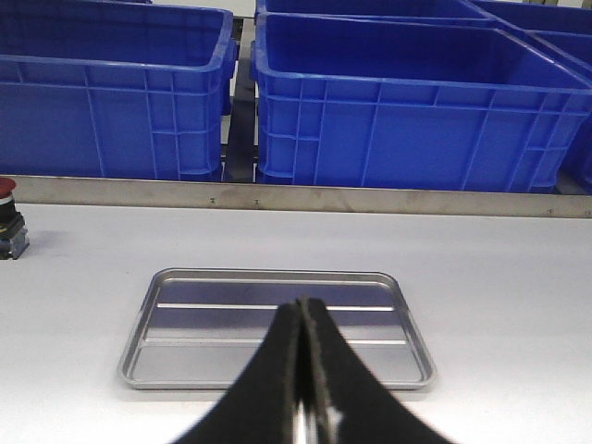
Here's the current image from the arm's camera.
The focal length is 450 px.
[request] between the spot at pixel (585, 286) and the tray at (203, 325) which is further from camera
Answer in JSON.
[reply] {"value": "spot at pixel (585, 286)"}
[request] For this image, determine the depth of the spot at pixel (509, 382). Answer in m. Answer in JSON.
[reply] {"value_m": 0.359}
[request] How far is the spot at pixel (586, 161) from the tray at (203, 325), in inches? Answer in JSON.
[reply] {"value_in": 22.8}
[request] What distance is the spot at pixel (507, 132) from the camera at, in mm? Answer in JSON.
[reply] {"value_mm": 566}
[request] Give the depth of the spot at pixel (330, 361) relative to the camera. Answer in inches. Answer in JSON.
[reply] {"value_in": 3.3}
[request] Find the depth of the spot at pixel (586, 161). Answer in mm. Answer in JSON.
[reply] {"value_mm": 649}
